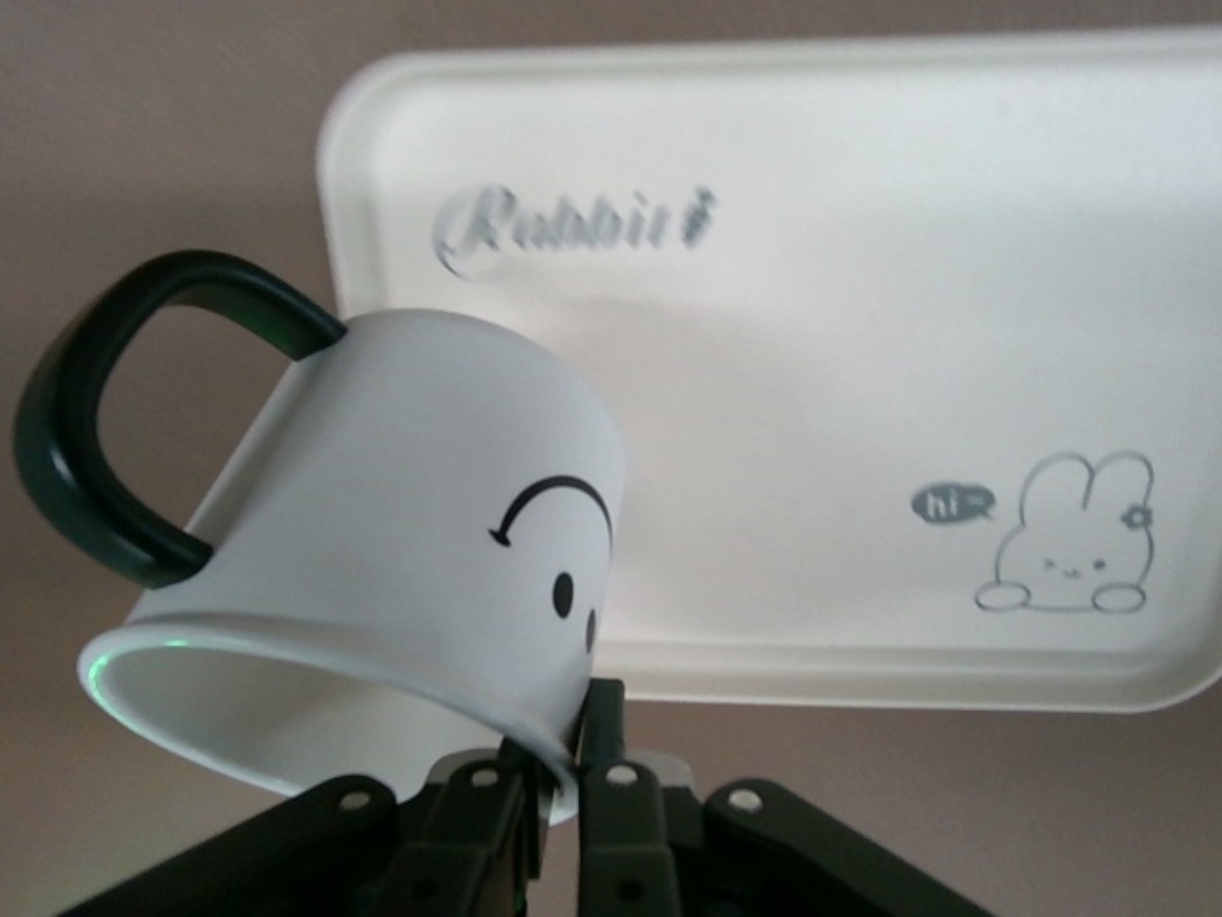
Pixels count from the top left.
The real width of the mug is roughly one hundred millimetres.
